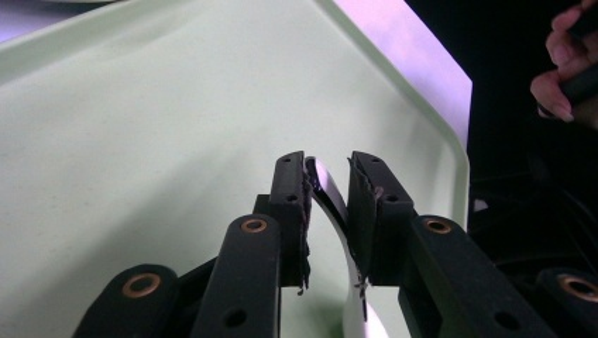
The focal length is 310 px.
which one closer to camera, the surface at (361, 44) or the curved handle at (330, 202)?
The curved handle at (330, 202)

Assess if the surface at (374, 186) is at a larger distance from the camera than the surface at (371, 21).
No

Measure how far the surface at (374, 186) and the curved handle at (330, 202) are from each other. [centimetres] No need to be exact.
2 centimeters

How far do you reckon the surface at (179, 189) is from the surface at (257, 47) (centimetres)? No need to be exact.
12 centimeters

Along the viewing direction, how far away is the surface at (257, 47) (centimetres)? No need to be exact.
21 centimeters

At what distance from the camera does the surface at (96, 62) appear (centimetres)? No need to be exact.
14 centimeters

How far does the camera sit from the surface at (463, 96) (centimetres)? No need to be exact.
41 centimeters

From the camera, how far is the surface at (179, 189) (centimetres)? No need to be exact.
14 centimeters

